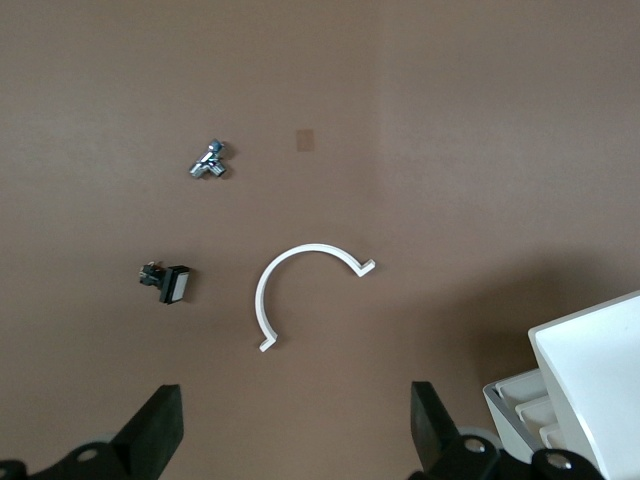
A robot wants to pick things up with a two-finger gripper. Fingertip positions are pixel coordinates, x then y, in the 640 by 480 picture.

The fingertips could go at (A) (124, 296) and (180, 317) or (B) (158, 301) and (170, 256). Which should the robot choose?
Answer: B

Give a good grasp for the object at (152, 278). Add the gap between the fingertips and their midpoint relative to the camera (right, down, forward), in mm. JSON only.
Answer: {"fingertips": [[169, 307], [176, 257]], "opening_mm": 72, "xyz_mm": [-211, 54, 543]}

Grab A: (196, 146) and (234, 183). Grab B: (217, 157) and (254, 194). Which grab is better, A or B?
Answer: A

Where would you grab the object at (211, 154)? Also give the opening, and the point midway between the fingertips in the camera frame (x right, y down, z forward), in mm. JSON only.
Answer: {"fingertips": [[199, 151], [229, 179]], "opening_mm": 57, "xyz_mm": [-149, -108, 532]}

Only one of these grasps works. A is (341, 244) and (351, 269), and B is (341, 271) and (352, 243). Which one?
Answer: B

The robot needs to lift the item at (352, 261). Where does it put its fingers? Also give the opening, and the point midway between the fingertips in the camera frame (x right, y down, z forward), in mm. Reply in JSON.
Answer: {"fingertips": [[341, 270], [351, 244]], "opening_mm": 37, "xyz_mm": [32, 18, 538]}

